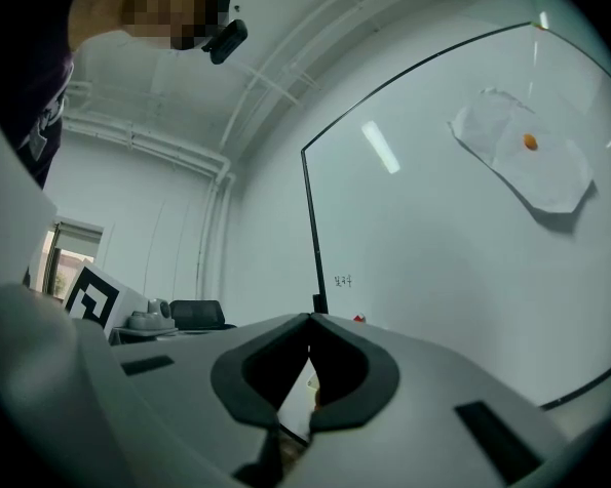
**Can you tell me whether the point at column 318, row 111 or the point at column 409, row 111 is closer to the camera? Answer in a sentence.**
Of the point at column 409, row 111 and the point at column 318, row 111, the one nearer the lens is the point at column 409, row 111.

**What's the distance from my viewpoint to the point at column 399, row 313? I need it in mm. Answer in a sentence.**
From the lens, the point at column 399, row 313 is about 255 millimeters away.

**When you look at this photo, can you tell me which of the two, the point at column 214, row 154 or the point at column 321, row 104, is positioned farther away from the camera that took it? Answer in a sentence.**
Looking at the point at column 214, row 154 and the point at column 321, row 104, the one further back is the point at column 214, row 154.

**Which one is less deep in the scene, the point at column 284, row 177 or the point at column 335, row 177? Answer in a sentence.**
Comparing how far the point at column 284, row 177 and the point at column 335, row 177 are from the camera, the nearer is the point at column 335, row 177.

